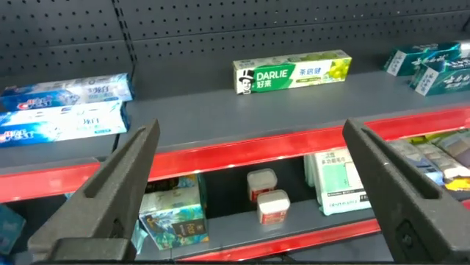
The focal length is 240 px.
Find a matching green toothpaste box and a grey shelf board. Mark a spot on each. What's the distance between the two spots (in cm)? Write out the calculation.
Matching green toothpaste box: at (277, 73), depth: about 43.1 cm
Grey shelf board: at (206, 116), depth: about 40.0 cm
Difference in the image plane: about 14.8 cm
Depth difference = 43.1 - 40.0 = 3.1 cm
Straight-line distance = sqrt(difference in the image plane^2 + depth difference^2) = sqrt(14.8^2 + 3.1^2) = 15.1 cm
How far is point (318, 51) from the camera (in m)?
0.580
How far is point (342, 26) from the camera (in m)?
0.595
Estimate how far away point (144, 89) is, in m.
0.478
